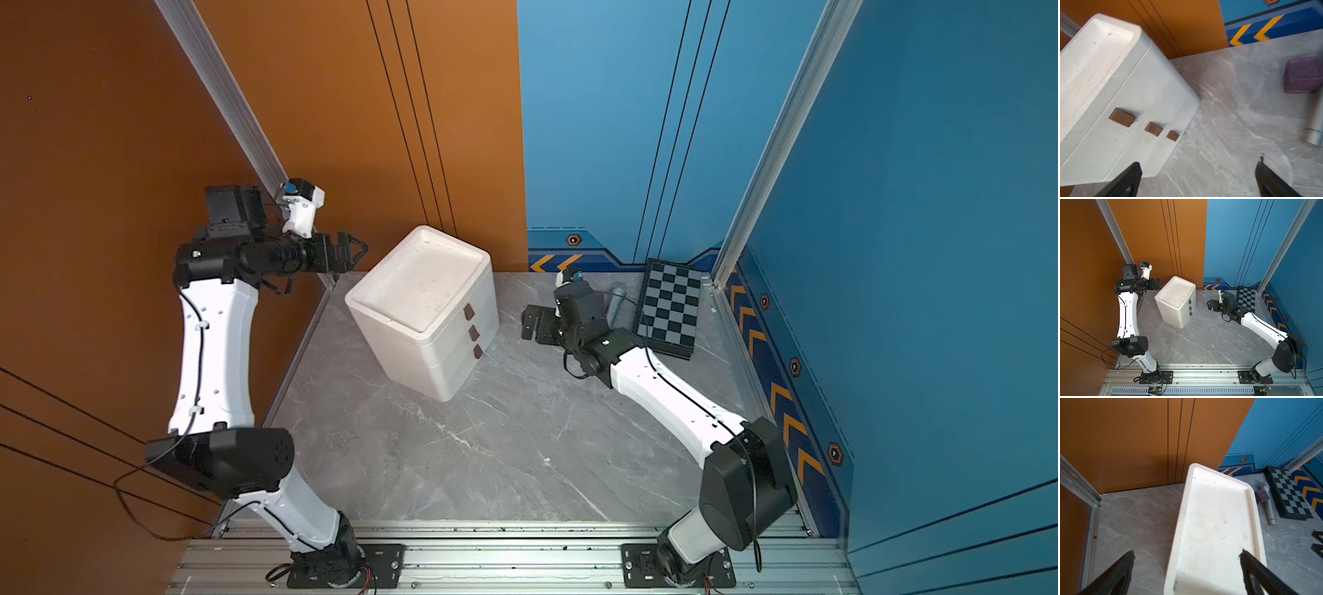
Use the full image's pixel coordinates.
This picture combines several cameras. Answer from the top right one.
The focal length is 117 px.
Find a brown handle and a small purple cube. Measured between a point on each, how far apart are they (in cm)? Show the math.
Brown handle: at (1122, 117), depth ≈ 20.0 cm
Small purple cube: at (1303, 74), depth ≈ 24.6 cm
Gap across the image ≈ 36.1 cm
Depth gap = 24.6 - 20.0 = 4.6 cm
Total distance = sqrt(gap across the image^2 + depth gap^2) = sqrt(36.1^2 + 4.6^2) = 36.4 cm
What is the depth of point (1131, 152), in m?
0.249
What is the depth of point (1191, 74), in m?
0.459
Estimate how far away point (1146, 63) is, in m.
0.206
